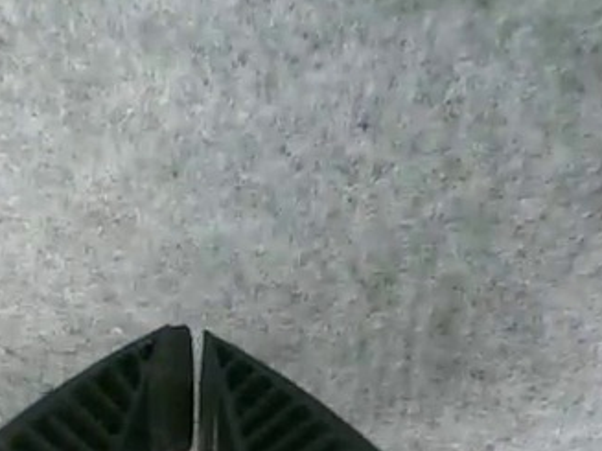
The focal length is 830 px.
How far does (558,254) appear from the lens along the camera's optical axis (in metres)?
0.21

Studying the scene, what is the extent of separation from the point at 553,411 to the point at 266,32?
0.444 feet

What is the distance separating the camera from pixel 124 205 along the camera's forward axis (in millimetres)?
209

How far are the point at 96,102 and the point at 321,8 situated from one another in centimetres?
5.7

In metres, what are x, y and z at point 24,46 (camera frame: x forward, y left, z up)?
(0.189, 0.064, 0.041)

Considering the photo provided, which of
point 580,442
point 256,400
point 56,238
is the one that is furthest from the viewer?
point 580,442

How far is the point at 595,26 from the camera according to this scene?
0.612 ft

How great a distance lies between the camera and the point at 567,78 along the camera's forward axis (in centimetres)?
19.2

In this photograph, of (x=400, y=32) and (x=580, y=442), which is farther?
(x=580, y=442)

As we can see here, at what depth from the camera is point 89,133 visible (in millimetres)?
199

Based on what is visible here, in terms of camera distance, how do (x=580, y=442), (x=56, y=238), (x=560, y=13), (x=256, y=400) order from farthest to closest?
(x=580, y=442), (x=56, y=238), (x=560, y=13), (x=256, y=400)

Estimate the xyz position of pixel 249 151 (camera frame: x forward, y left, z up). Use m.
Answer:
(0.201, 0.013, 0.018)

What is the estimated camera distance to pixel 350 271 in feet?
0.72

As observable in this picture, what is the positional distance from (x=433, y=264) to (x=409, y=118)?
0.136 ft

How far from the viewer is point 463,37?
0.19 m

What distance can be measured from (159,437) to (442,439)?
142 millimetres

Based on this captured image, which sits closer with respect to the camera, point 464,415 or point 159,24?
point 159,24

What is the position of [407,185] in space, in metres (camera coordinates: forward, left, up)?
(0.206, -0.026, 0.010)

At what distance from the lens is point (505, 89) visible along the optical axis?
7.62 inches

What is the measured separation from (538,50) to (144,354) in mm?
115

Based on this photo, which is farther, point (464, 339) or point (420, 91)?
point (464, 339)

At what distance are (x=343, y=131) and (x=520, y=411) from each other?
100 millimetres

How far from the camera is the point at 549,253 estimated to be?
21.5cm
